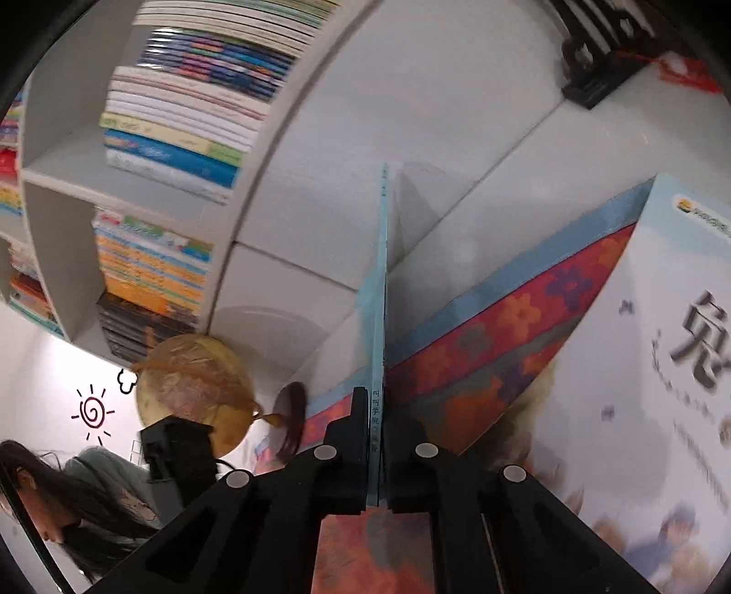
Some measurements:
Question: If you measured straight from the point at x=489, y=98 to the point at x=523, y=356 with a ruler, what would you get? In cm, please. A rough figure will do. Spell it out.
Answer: Twenty-one centimetres.

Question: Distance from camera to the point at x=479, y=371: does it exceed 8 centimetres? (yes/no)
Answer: Yes.

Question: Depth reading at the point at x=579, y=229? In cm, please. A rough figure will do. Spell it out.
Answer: Thirteen centimetres.

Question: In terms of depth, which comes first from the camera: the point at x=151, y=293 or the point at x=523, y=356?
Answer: The point at x=523, y=356.

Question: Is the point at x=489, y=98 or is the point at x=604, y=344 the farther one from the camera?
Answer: The point at x=489, y=98.

